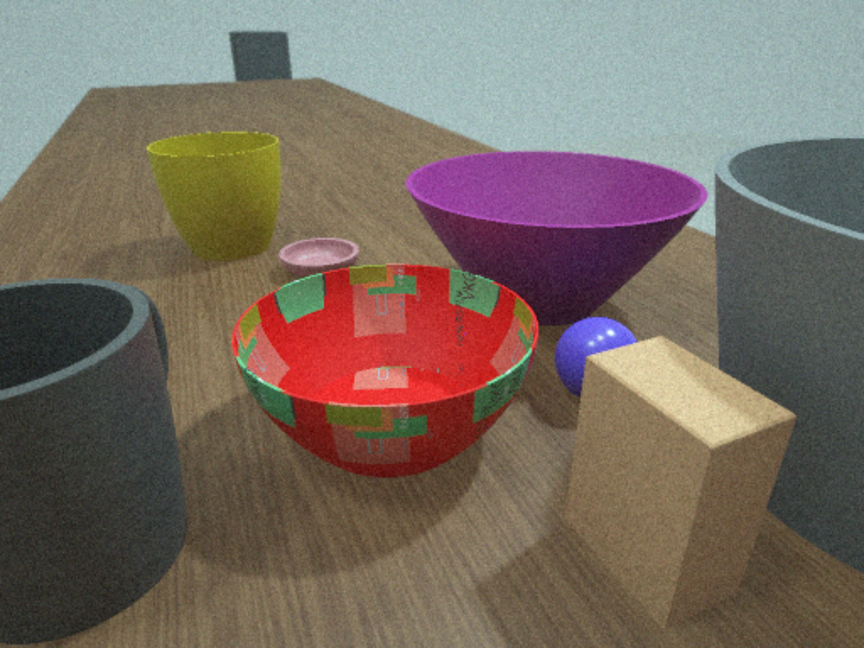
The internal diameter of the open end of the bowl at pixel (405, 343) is 12.2 centimetres.
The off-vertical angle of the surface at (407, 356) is 38°.
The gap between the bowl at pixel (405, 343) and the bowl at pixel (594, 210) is 2.0 centimetres.
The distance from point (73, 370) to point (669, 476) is 16.1 centimetres.
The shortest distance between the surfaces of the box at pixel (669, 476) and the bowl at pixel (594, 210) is 9.1 centimetres.
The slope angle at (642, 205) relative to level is 58°.
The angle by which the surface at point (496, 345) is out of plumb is 26°.
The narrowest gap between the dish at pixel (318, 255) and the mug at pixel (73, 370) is 16.0 centimetres.
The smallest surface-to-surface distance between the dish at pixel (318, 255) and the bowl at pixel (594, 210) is 7.3 centimetres.
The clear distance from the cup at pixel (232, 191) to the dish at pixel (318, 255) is 2.7 centimetres.
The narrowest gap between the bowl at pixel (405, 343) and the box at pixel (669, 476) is 2.8 centimetres.
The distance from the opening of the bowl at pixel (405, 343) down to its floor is 4.7 centimetres.
